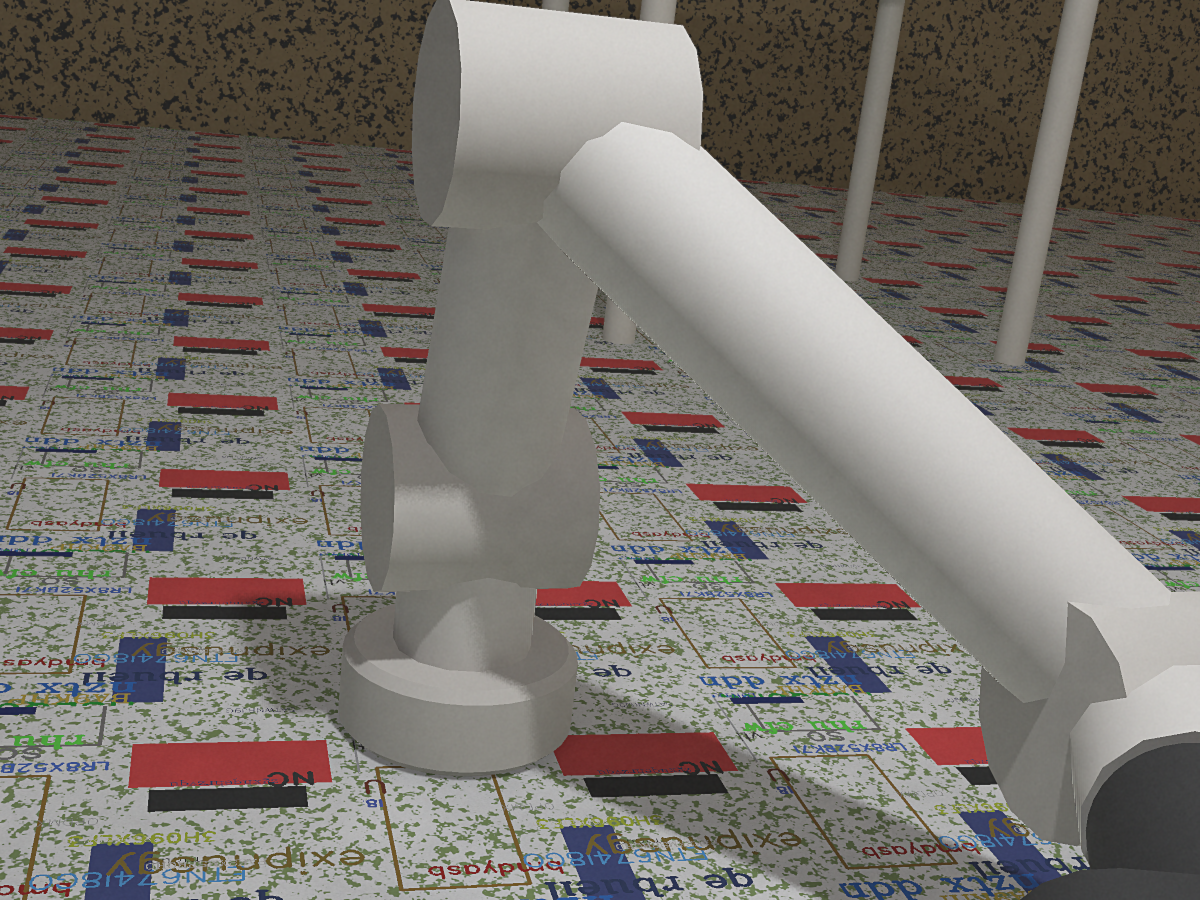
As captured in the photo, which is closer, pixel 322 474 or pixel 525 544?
pixel 525 544

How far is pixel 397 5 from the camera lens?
239.8 cm

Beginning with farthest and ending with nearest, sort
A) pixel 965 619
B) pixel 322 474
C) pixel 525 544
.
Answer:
pixel 322 474 > pixel 525 544 > pixel 965 619

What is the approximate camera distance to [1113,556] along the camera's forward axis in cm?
40.7

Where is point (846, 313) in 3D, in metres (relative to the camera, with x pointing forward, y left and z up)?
(0.422, -0.071, 0.040)

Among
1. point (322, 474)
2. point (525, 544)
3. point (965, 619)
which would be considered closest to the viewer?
point (965, 619)

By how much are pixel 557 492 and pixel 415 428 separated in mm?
55

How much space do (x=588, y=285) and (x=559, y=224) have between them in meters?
0.039

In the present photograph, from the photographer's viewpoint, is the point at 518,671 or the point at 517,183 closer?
the point at 517,183

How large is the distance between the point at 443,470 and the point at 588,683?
0.152 meters

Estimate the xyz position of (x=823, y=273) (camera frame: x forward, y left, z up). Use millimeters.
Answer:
(429, -66, 52)

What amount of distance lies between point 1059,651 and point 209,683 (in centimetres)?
33.7

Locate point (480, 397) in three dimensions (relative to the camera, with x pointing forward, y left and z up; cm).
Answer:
(48.9, 4.0, 1.8)

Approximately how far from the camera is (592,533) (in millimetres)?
526

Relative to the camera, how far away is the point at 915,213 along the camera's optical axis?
95.80 inches

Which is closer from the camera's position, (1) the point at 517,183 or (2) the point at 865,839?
(1) the point at 517,183

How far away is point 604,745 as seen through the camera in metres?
0.568

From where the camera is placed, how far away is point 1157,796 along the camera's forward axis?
325mm

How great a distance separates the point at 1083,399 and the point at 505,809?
87.1cm

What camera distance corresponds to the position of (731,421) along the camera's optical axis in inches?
41.16

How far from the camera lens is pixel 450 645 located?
0.534 m

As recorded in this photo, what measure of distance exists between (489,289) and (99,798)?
0.218m

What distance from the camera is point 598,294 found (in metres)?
1.443
